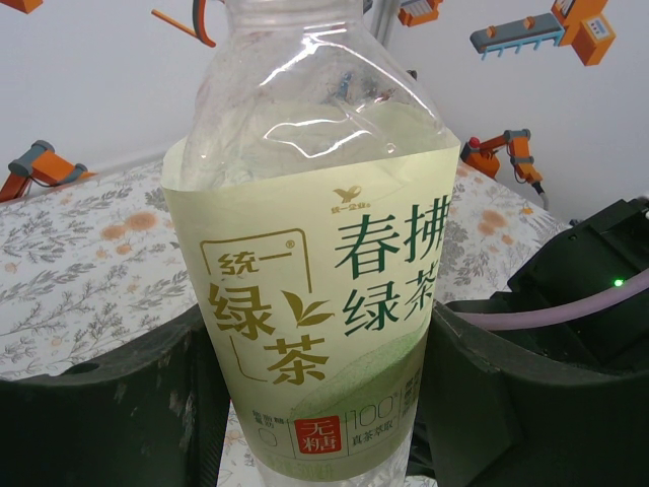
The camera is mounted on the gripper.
Operator: distance pixel [458, 66] and the pale yellow-green label @ [315, 305]
Measure in cm. Roughly is fine.
Robot: about 91 centimeters
Operator: Give an estimate of the distance between pixel [369, 317] and pixel [282, 124]. Measure in cm. Roughly is fine.
Robot: about 4 centimeters
Operator: Camera-wise, the pale yellow-green label @ [315, 305] or pixel [611, 358], which is closer?
Robot: the pale yellow-green label @ [315, 305]
Operator: Using depth, how far is pixel [611, 358] from pixel [233, 109], in cm? Roughly is fine.
Robot: about 23 centimeters
